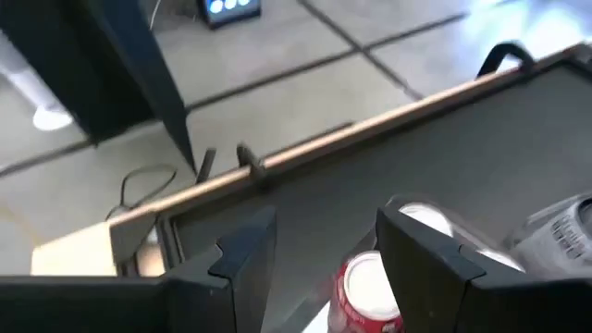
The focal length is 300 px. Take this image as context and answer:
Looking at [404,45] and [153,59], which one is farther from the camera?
[404,45]

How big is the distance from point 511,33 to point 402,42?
0.859 metres

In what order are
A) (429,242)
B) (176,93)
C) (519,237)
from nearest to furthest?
(429,242) → (519,237) → (176,93)

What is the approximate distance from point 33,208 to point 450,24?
307.5 cm

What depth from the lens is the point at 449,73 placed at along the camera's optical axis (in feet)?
6.724

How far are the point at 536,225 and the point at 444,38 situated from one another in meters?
2.488

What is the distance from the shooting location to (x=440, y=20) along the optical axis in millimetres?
2518

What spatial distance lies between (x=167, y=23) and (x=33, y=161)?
5.490 ft

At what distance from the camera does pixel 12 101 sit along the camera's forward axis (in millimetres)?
1937

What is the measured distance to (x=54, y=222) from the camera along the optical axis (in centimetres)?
137.4

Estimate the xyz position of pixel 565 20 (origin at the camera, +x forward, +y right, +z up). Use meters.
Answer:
(2.414, 2.166, 1.211)

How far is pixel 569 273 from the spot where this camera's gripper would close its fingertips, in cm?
25.3

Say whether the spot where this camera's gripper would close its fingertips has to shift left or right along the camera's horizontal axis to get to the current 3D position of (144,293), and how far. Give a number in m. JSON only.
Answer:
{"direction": "left", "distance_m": 0.028}

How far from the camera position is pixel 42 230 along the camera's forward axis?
4.418ft

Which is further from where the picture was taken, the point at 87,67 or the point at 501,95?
the point at 87,67

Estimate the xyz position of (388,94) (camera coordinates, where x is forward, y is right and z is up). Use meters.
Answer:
(1.922, 0.573, 0.482)

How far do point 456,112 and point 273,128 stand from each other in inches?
49.10

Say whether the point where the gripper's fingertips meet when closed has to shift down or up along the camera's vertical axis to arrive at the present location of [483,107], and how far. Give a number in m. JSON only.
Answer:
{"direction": "up", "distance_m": 0.140}

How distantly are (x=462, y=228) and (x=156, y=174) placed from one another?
1531 mm

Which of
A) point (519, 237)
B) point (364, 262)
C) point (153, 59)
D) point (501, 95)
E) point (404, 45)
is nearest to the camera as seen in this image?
point (364, 262)

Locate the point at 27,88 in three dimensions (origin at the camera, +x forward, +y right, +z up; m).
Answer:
(1.648, -1.509, 0.453)

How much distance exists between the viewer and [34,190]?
1.493 metres

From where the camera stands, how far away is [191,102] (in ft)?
6.326

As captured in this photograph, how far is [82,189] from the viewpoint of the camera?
1490 millimetres

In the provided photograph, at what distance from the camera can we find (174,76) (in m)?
2.143

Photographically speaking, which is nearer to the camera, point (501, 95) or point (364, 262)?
point (364, 262)

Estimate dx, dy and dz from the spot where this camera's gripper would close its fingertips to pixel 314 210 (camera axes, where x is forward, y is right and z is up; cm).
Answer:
(33.5, 1.2, -4.1)
